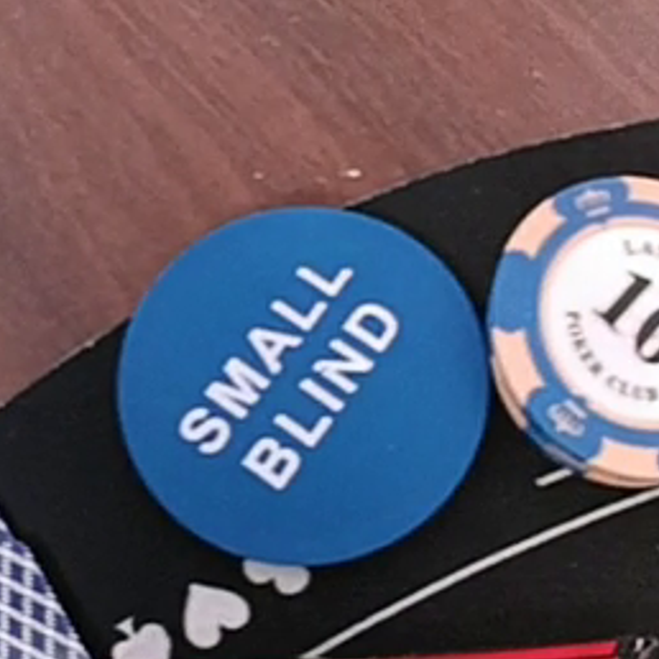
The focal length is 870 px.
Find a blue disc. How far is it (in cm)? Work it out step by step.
Location: (302, 366)
Endpoints: (118, 385), (489, 385)
Span in pixels = 489 − 118 = 371 px
Physical span ≈ 4.9 cm
Distance from the camera = focal length × physical span / span in pixels = 870 × 4.9 / 371 = 11.5 cm
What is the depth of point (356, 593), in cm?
10.9
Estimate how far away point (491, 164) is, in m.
0.117
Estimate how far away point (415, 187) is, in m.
0.118
